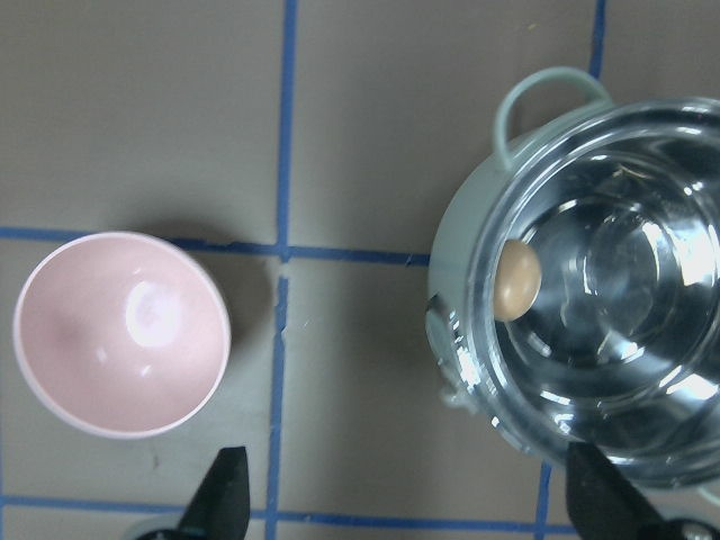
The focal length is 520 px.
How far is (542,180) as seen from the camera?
31.9 cm

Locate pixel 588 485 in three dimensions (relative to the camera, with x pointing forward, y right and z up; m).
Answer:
(0.131, 0.057, -0.055)

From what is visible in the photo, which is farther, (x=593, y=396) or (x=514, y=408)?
(x=593, y=396)

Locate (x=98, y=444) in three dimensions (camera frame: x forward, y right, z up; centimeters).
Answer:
(46.9, -24.1, -15.9)

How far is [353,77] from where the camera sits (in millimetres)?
429

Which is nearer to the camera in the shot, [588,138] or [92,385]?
[588,138]

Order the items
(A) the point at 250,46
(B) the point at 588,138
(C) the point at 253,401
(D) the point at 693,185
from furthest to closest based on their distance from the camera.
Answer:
(C) the point at 253,401 → (A) the point at 250,46 → (D) the point at 693,185 → (B) the point at 588,138

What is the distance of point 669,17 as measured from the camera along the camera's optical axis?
1.410 ft

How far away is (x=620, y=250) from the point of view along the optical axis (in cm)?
42.1

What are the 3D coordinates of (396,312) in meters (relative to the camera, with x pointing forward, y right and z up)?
(0.460, 0.028, -0.038)

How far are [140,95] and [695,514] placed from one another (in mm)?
623

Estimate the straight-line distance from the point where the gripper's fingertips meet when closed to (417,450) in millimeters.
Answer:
339

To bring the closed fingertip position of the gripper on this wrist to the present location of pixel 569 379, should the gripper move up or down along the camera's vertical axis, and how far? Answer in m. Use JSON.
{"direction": "down", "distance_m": 0.029}

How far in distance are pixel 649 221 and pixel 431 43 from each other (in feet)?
0.747

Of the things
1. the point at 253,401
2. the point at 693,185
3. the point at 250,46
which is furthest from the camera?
the point at 253,401

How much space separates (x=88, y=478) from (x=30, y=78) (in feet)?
1.152

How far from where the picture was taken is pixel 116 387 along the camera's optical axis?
402 mm

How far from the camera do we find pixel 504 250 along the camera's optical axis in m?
0.370

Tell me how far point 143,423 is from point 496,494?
1.054 feet

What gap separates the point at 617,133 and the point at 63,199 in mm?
425

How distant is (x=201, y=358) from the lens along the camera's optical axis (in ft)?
1.434

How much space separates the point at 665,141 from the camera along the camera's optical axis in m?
0.356

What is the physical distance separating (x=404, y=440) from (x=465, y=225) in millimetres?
220

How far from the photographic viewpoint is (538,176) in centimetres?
31.7

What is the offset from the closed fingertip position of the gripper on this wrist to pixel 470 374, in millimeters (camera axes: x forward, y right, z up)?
(175, 56, -9)

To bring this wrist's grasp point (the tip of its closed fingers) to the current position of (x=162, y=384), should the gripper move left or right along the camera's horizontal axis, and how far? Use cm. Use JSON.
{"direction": "left", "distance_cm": 17.4}

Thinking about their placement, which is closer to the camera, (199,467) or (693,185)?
(693,185)
